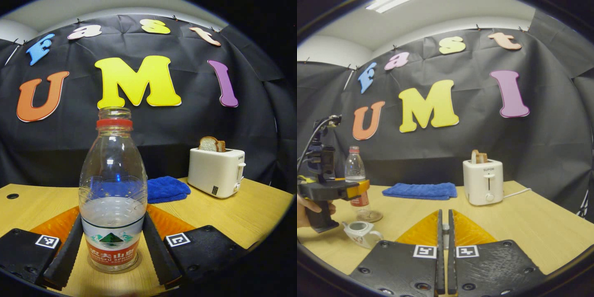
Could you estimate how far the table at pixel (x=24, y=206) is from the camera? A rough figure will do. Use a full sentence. The z-distance from the camera to the table at pixel (x=24, y=206) is 0.23 m.
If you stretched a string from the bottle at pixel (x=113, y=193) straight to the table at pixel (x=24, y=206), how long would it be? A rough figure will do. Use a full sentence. The table at pixel (x=24, y=206) lies at a distance from the bottle at pixel (x=113, y=193) of about 0.40 m.
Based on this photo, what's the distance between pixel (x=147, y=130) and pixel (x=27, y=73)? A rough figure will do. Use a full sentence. The real-world distance between pixel (x=147, y=130) and pixel (x=27, y=73) is approximately 0.75 m.
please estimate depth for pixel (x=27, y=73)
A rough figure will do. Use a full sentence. Judging by eye, pixel (x=27, y=73) is 0.38 m from the camera.
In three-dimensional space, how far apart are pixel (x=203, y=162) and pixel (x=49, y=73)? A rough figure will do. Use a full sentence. In the real scene, pixel (x=203, y=162) and pixel (x=49, y=73) are separated by 0.82 m, point to point.
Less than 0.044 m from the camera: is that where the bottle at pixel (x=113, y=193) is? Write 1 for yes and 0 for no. 0
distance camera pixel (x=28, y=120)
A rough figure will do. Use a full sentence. Relative to the camera, pixel (x=28, y=120) sits at a depth of 0.39 m.
